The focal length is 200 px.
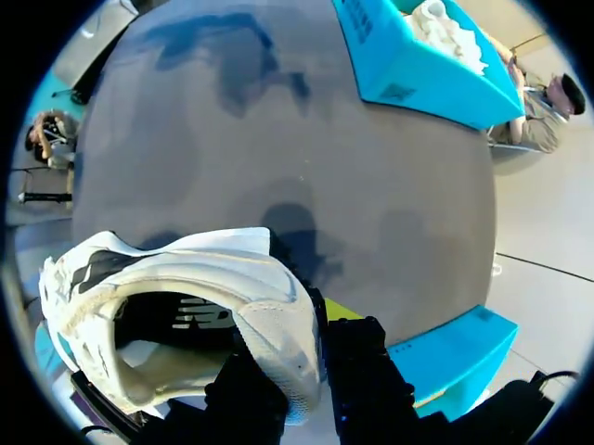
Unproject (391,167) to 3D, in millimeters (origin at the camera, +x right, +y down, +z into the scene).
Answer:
(115, -86, 251)

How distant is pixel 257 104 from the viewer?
220 millimetres

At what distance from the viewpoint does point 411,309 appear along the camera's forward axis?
0.28 meters

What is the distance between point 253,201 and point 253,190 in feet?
0.05

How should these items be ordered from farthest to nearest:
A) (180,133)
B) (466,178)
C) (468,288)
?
1. (468,288)
2. (466,178)
3. (180,133)

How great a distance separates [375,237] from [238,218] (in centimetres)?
18.2

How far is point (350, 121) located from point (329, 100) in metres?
0.04

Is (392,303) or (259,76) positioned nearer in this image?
(259,76)

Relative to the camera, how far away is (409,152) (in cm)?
25.2

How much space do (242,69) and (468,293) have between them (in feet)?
1.93

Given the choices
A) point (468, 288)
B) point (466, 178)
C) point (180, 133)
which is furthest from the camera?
point (468, 288)

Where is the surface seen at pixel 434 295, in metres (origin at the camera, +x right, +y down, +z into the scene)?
(0.224, 0.121, 0.284)

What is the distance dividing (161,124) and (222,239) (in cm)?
25.2

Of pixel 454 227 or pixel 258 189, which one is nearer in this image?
pixel 258 189

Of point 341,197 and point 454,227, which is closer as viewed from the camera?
point 341,197

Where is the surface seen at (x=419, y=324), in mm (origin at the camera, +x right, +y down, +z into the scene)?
(200, 177, 287)

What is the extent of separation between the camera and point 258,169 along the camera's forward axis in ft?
0.76

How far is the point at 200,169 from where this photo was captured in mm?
221

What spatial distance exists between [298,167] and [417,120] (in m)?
0.21

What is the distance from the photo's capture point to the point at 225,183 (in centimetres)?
22.8

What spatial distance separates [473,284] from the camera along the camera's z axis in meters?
0.30

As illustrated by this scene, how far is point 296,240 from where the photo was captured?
246mm

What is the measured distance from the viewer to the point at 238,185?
230mm
